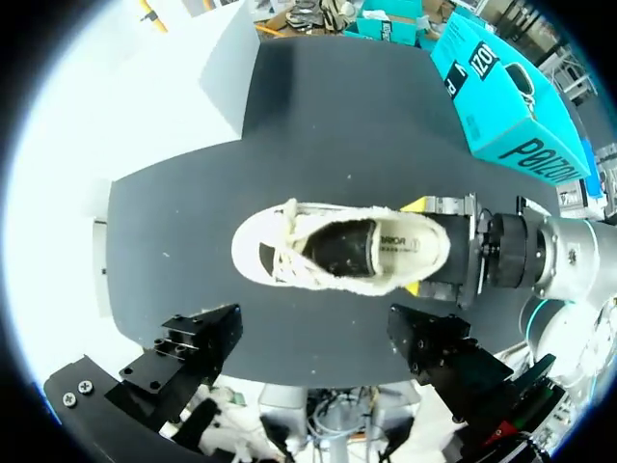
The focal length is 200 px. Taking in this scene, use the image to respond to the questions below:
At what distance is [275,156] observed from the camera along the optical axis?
277mm

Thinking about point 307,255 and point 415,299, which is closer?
point 307,255

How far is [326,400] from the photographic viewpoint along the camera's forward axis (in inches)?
31.53

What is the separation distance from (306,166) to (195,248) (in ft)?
0.685

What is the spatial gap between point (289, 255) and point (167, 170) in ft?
0.986

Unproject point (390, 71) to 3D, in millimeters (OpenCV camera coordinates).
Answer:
(147, -318, 273)

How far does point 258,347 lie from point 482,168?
480 millimetres

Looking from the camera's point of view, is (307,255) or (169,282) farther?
(169,282)

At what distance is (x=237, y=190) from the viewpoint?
27.8 cm

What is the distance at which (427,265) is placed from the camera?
22.0cm

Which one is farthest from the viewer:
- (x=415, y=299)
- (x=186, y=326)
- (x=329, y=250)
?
(x=415, y=299)

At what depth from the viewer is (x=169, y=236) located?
282 mm

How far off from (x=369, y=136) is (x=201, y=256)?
0.312 m

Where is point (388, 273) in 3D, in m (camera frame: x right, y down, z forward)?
(0.085, 0.041, 0.221)

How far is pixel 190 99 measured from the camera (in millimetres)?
158

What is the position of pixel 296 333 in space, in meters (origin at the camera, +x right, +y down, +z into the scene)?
(-0.025, 0.134, 0.264)

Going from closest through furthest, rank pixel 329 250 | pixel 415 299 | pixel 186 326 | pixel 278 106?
1. pixel 186 326
2. pixel 329 250
3. pixel 415 299
4. pixel 278 106

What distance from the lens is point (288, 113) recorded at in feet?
0.916

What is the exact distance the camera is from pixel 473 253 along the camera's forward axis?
0.585 ft

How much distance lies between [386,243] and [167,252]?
1.119ft

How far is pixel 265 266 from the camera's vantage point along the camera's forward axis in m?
0.209
